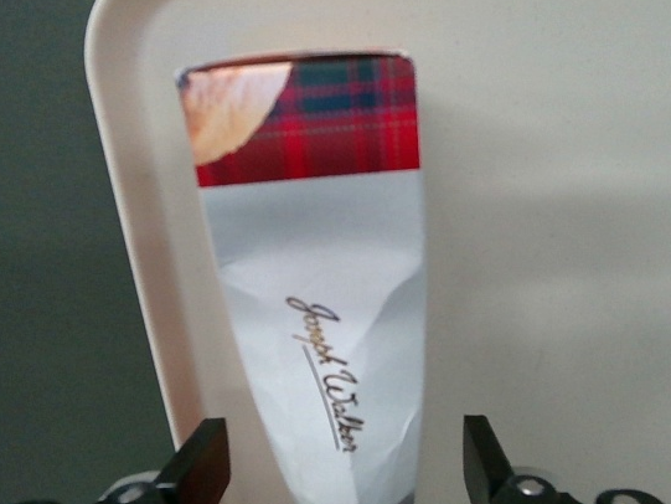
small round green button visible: false
red cookie box position in the image: (318, 302)
